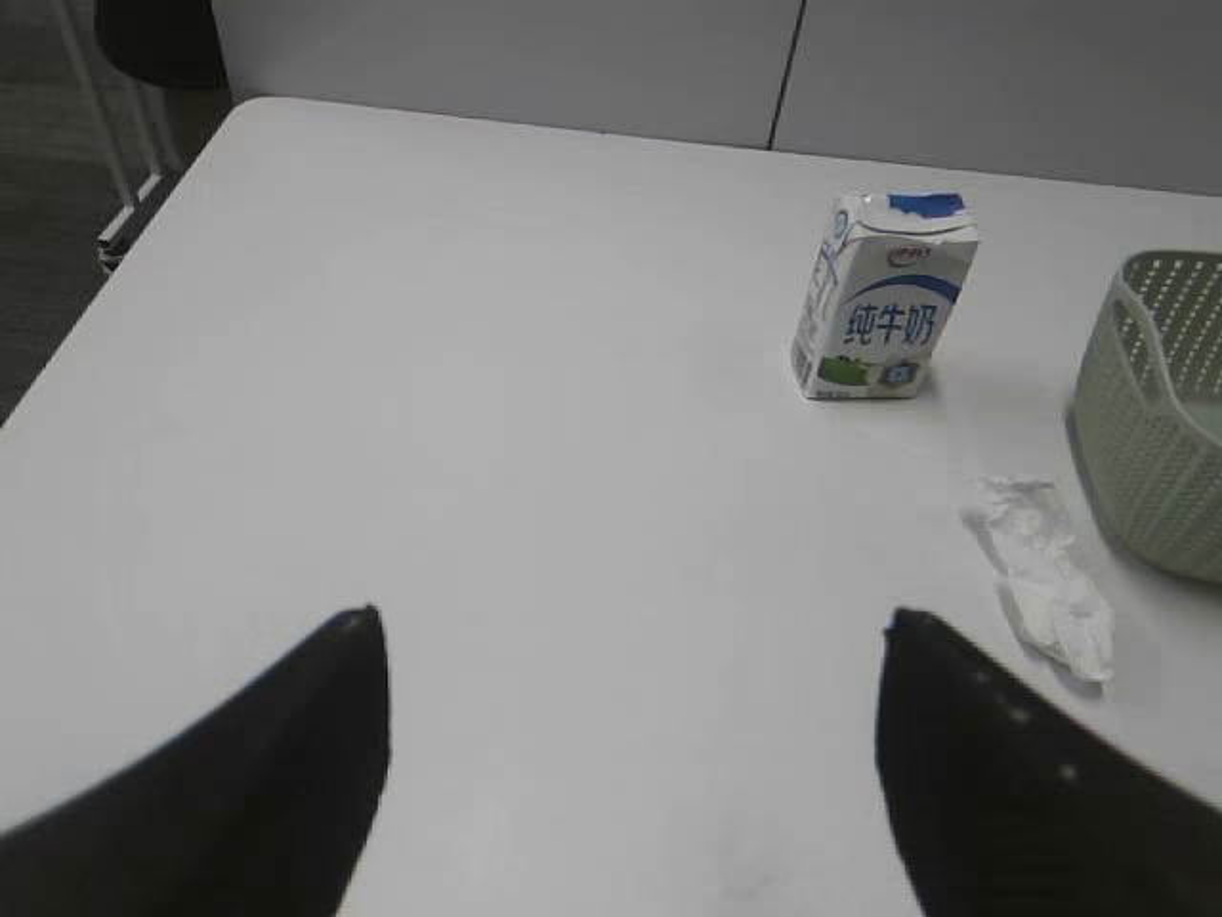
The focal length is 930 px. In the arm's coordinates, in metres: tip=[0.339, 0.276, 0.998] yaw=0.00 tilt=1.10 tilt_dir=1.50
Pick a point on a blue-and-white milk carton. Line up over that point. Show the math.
Blue-and-white milk carton: at (881, 298)
Where the gripper would land: below the picture
Gap right in the picture ≈ 0.154 m
Gap up in the picture ≈ 0.311 m
Picture right, in the arm's axes = (cos(yaw), sin(yaw)) = (cos(0.00), sin(0.00)) = (1.000, 0.000)
Picture up, in the arm's axes = (-sin(yaw), cos(yaw)) = (0.000, 1.000)
Move = gap right × picture right + gap up × picture up = 0.154 × (1.000, 0.000) + 0.311 × (0.000, 1.000) = (0.154, 0.311) m
New position = tip + move = (0.339, 0.276) + (0.154, 0.311) = (0.493, 0.587) m
Length of the move = √(0.154² + 0.311²) = 0.347 m
Lined up before moving (within 0.02 m)? 0.347 ≥ 0.02, so no
